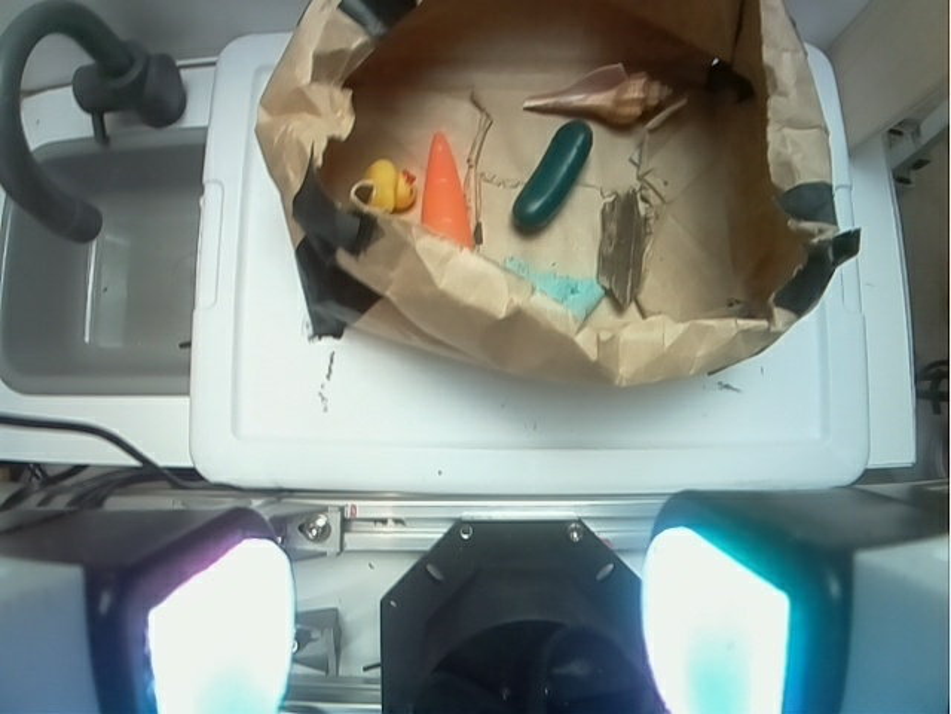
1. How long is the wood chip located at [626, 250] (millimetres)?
71 millimetres
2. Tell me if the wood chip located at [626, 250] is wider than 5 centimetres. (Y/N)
N
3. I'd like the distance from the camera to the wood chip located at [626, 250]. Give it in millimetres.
298 millimetres
